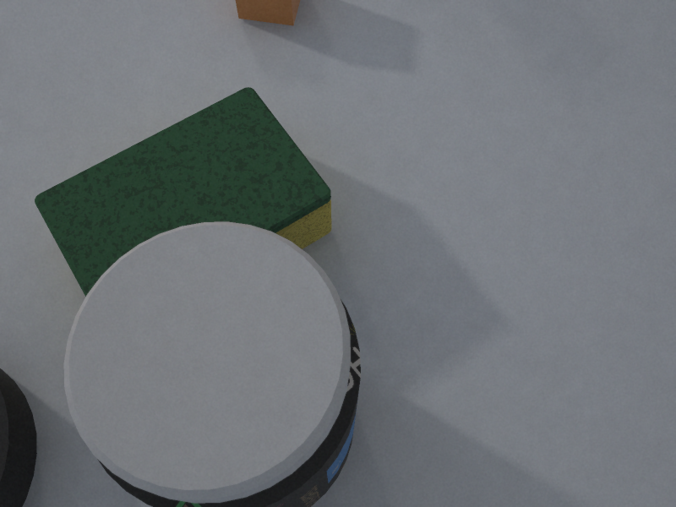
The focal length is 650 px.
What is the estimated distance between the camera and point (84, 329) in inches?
6.53

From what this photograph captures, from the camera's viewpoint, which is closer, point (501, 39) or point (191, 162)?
point (191, 162)

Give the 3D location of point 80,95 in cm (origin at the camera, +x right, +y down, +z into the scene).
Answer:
(-12.9, -7.9, 32.6)

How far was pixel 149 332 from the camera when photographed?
0.166 m

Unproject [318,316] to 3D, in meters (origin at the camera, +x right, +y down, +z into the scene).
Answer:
(-0.005, 0.016, 0.167)

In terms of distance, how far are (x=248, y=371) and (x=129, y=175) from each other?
0.446 feet

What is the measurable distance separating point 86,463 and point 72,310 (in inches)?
2.55

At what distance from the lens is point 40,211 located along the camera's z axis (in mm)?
259

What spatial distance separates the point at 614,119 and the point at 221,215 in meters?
0.199

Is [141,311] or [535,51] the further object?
[535,51]

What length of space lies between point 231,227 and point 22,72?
0.220 metres

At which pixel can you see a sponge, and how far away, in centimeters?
(189, 187), 26.3 centimeters

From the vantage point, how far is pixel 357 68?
333mm

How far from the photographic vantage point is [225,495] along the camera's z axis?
151mm

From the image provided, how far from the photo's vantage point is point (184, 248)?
0.576 ft

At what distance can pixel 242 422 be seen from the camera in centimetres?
15.6

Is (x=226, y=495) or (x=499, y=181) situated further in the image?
(x=499, y=181)

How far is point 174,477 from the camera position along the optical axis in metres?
0.151
